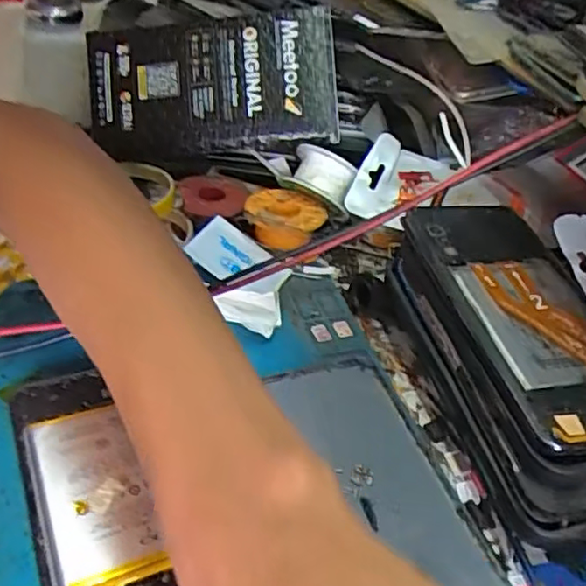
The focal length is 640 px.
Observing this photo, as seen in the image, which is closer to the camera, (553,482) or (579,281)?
(553,482)

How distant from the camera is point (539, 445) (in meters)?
0.252

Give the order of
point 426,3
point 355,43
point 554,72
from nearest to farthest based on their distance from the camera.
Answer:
point 554,72 → point 426,3 → point 355,43

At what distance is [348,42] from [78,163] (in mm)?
305

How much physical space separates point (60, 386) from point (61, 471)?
50mm

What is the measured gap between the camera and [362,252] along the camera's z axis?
0.452 m

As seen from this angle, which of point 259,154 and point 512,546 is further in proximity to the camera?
point 259,154

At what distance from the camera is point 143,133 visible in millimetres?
454

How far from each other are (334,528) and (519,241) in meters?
0.225

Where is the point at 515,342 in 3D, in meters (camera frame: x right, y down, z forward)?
(0.100, 0.022, 0.287)

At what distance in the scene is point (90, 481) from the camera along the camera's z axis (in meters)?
0.274

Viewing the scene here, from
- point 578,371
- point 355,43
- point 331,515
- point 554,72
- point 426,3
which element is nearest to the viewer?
point 331,515

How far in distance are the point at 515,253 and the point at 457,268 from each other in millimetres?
42

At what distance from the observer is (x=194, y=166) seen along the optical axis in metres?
0.463

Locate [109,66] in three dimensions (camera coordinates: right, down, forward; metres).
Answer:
(-0.132, -0.163, 0.461)

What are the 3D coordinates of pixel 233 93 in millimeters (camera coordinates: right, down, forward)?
(-41, -139, 444)

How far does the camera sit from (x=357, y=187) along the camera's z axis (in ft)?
1.414

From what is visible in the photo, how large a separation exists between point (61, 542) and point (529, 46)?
33.5cm

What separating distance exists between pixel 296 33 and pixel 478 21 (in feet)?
0.412

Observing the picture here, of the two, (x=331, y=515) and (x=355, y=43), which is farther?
(x=355, y=43)

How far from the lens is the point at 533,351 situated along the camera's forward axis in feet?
0.935

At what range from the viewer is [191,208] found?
0.423 metres

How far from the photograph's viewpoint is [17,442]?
0.937ft
